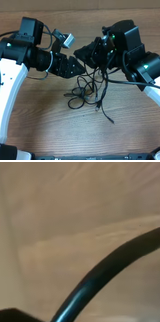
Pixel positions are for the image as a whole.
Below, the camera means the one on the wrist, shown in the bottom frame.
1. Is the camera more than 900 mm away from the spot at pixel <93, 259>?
nope
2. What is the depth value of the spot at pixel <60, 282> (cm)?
The spot at pixel <60, 282> sits about 69.0 cm away.
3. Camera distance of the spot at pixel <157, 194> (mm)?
Maybe 440 mm.
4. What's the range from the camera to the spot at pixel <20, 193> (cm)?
It's roughly 78.8 cm from the lens.
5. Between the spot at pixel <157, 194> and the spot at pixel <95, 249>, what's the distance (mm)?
That's roughly 169 mm.
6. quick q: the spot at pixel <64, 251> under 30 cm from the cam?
nope
